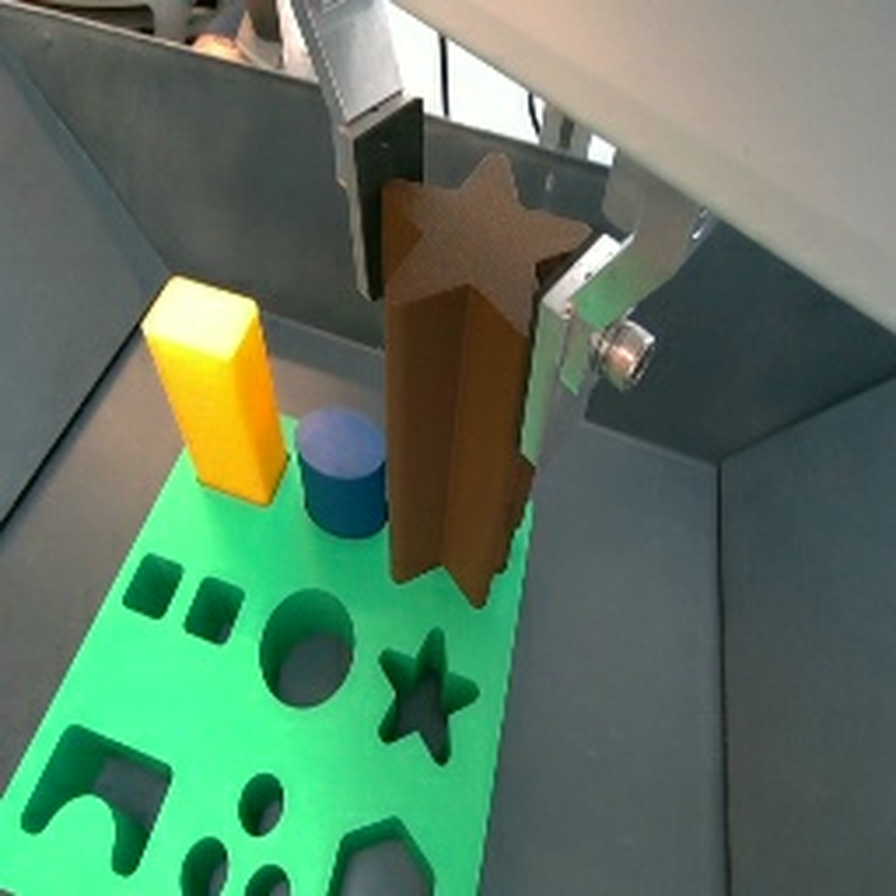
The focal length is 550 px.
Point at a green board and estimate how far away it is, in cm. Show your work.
Location: (187, 694)
Edge pixels: (74, 667), (497, 728)
Size in pixels = √((497 - 74)² + (728 - 667)²) = 427 px
Physical size ≈ 22.8 cm
Depth = focal length × physical size / size in pixels = 550 × 22.8 / 427 = 29.4 cm
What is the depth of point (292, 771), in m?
0.275
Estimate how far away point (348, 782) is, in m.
0.274
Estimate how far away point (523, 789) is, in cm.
32.4
